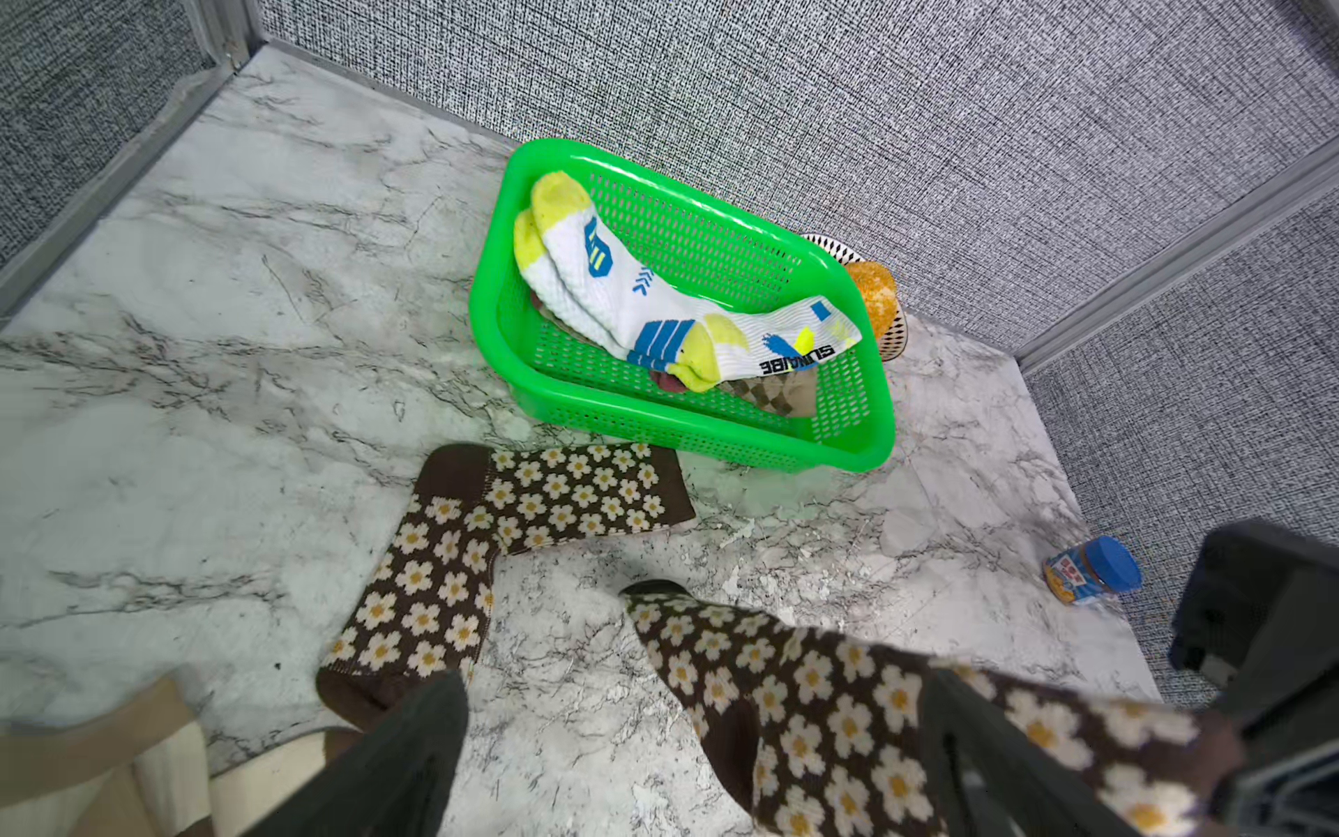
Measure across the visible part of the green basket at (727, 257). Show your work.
Real span: about 37.1 cm
Opposite edges: (481, 260), (883, 370)
Span in the image = sqrt((883 - 481)^2 + (370 - 260)^2) = 417 px
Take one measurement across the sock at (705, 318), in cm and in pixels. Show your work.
Real span: about 26.9 cm
Opposite edges: (543, 240), (805, 367)
Span in the image = sqrt((805 - 543)^2 + (367 - 240)^2) = 291 px
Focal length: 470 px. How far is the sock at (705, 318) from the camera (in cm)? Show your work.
Depth = focal length * real span / span in the image = 470 * 26.9 / 291 = 43.4 cm
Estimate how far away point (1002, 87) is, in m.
0.550
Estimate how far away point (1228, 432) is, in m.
0.630
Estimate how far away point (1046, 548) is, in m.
0.616
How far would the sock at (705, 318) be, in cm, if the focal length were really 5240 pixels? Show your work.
Depth = focal length * real span / span in the image = 5240 * 26.9 / 291 = 484.4 cm
